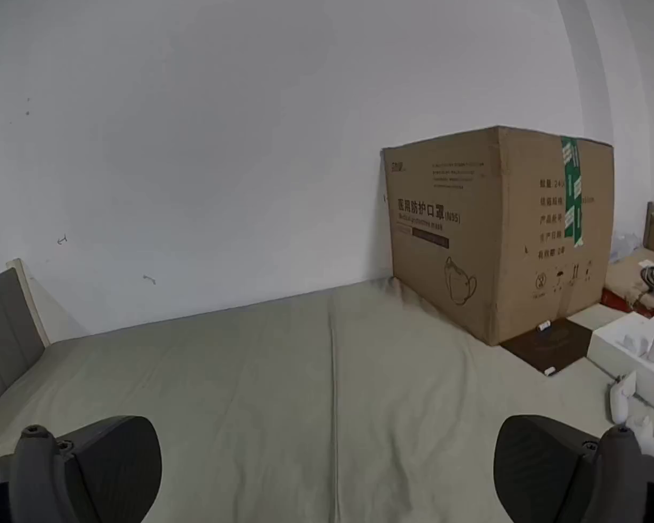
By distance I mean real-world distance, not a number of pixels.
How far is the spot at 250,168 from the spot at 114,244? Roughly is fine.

56 centimetres

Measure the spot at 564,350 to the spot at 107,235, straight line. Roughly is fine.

142 centimetres

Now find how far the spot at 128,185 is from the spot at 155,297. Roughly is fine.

41 centimetres

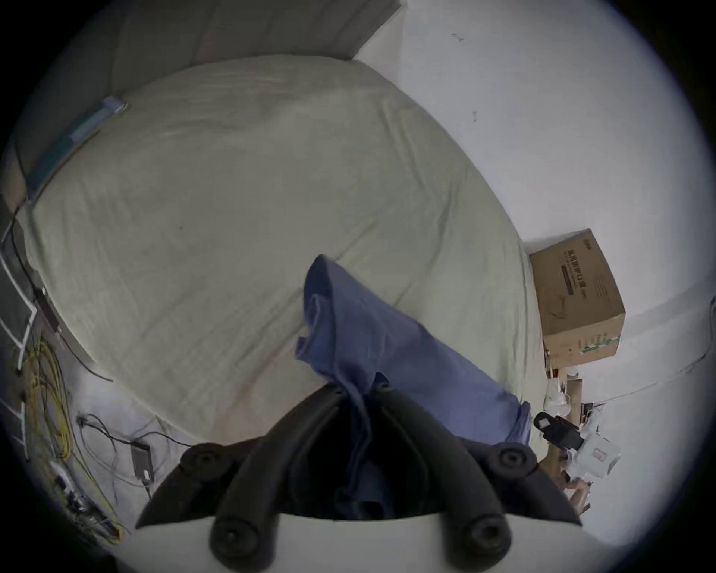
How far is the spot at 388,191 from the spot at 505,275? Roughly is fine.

46 centimetres

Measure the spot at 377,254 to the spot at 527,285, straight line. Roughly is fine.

87 centimetres

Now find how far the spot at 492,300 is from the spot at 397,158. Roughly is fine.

34 centimetres

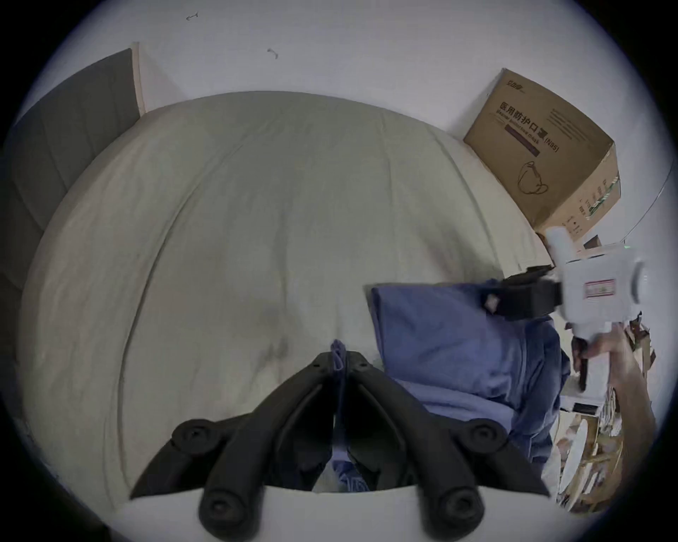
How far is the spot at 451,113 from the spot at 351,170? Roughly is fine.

81 centimetres

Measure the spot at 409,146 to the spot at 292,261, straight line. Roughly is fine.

44 centimetres

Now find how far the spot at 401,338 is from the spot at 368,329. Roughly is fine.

3 centimetres

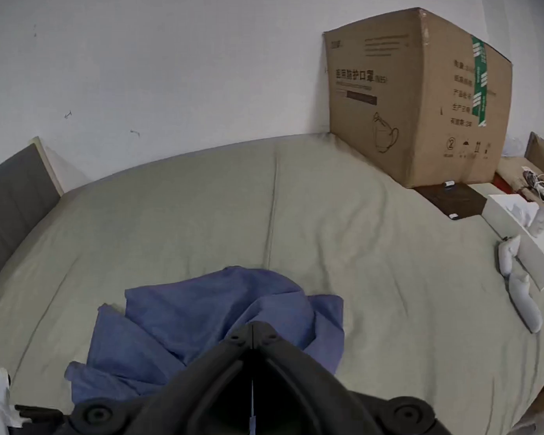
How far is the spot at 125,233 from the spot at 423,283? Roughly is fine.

65 centimetres

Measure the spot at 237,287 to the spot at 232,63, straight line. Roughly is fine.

90 centimetres

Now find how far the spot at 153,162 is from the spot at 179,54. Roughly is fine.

51 centimetres

